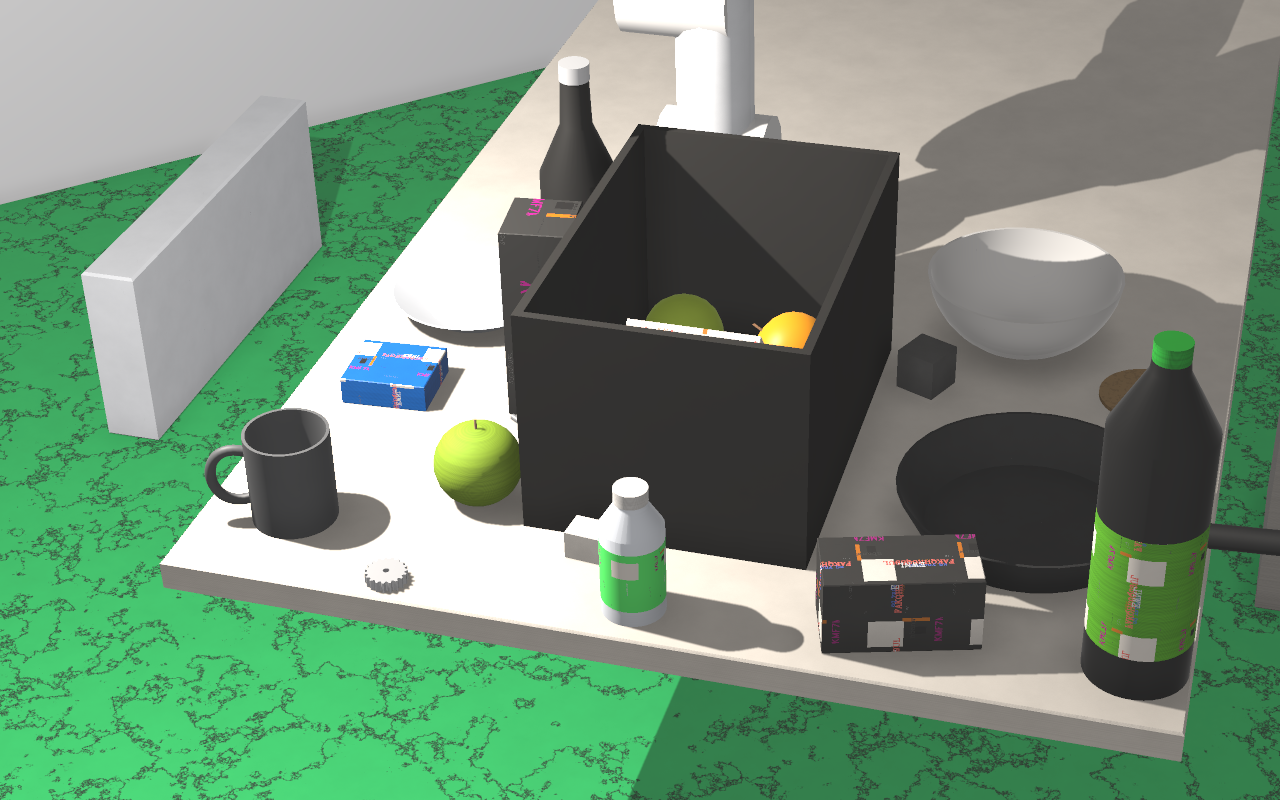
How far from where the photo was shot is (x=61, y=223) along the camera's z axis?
419.4cm

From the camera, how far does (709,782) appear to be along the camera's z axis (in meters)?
2.885

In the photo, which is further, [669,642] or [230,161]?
[230,161]

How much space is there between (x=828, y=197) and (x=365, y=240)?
202.5 centimetres

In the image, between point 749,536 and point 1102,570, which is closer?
point 1102,570

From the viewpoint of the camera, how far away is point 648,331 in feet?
6.236

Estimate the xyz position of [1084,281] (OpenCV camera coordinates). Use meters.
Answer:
(0.453, -0.121, 2.317)

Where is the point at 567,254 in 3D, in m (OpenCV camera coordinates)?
(-0.065, -0.130, 2.035)

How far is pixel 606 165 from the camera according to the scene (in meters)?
2.206

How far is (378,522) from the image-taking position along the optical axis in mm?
2057

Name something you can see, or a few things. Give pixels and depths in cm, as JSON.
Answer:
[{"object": "box", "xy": [900, 593], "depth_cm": 185.2}, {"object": "gear", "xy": [386, 575], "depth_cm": 197.3}]

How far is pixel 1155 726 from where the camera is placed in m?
1.800

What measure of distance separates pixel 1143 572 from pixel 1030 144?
1.006 metres

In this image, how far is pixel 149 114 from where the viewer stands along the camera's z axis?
4.329 metres

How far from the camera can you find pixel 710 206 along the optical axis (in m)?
2.250

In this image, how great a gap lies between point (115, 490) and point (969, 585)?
1935mm

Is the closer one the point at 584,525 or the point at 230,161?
the point at 584,525

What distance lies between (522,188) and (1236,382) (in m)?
1.525
